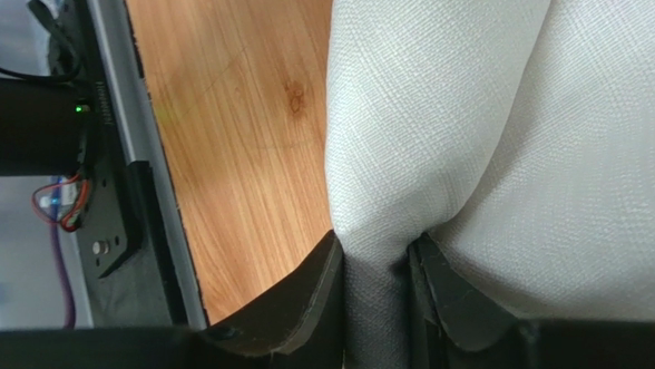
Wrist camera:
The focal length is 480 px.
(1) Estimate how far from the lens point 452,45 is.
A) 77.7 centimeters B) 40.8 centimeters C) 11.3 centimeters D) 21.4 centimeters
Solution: C
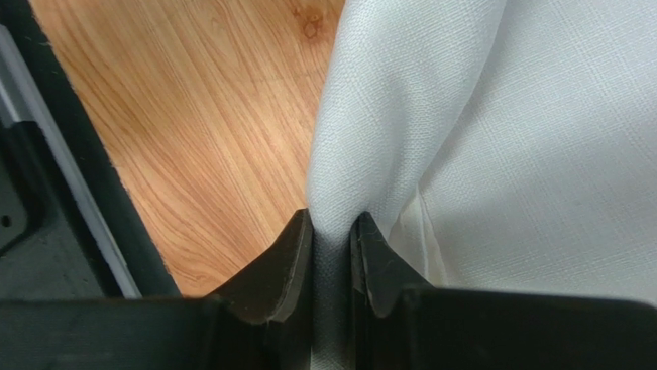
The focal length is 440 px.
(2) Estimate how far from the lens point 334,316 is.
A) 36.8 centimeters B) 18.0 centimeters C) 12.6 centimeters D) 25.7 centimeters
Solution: C
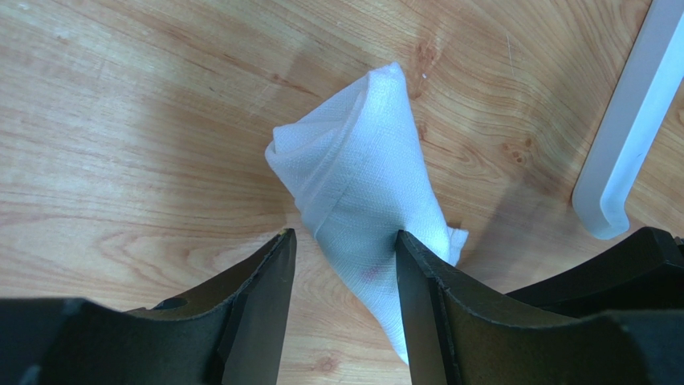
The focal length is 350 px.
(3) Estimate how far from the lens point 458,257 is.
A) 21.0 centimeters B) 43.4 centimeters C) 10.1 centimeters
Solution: A
